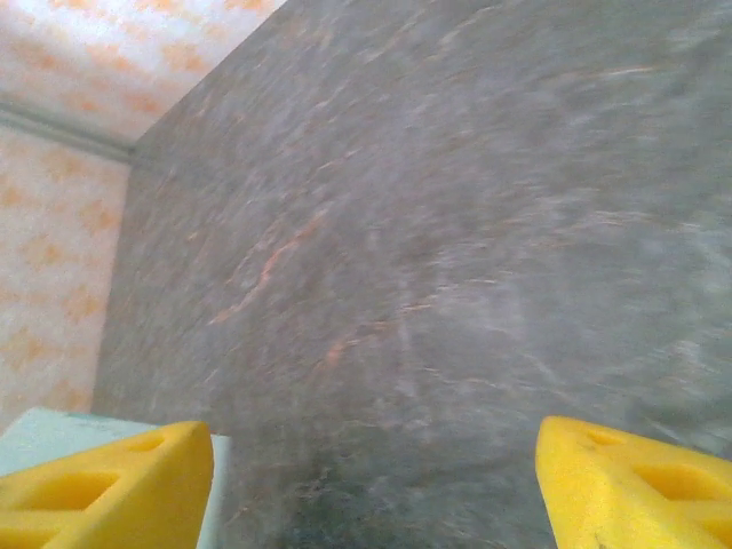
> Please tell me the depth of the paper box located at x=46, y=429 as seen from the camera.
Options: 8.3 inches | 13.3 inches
8.3 inches
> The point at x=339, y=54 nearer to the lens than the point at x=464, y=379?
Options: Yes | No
No
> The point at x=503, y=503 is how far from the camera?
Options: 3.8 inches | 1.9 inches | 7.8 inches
7.8 inches
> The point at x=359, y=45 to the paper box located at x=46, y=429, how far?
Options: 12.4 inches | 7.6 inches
12.4 inches
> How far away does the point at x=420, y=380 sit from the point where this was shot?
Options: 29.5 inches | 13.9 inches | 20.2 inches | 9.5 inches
9.5 inches
